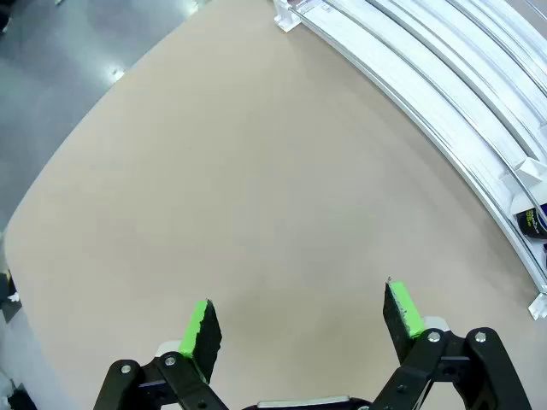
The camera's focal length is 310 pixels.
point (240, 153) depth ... 10.6 in
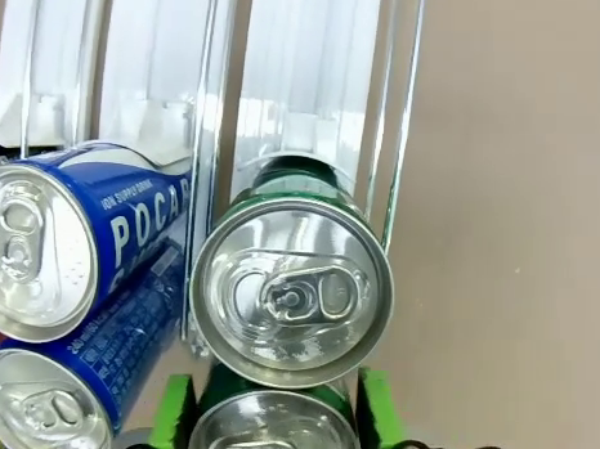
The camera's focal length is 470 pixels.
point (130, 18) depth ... 8.8 in
